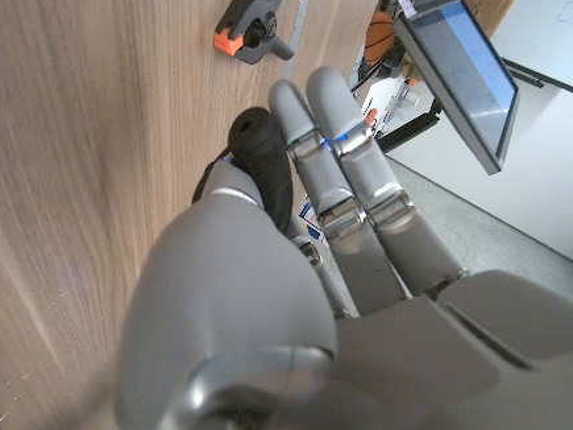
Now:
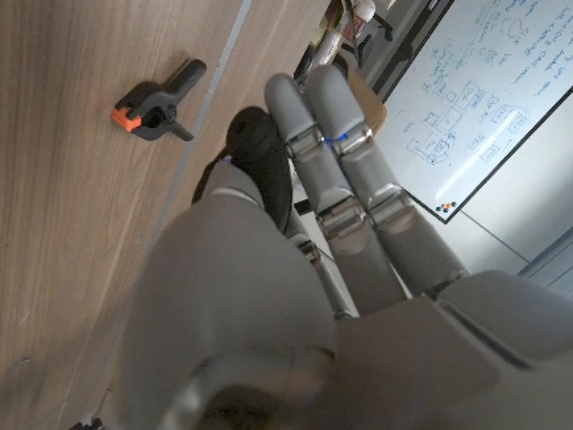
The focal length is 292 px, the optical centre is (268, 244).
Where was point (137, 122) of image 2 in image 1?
[239, 41]
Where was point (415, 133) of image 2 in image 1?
out of view
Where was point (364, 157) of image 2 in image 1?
moved
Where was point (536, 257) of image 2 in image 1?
out of view
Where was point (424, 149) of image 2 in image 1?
out of view
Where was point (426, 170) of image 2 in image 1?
out of view
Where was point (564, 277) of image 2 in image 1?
out of view
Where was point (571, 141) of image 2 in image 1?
out of view
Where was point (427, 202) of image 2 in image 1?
out of view
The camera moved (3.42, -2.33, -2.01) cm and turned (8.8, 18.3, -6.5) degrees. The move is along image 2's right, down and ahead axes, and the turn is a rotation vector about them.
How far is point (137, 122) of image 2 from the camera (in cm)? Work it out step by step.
Match in image 1: (239, 41)
Lens distortion: small, but non-square pixels can throw off triangulation
Depth ≈ 28.9 cm
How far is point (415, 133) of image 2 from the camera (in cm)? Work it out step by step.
Match in image 1: out of view, so can't triangulate
Depth ≈ 188.9 cm
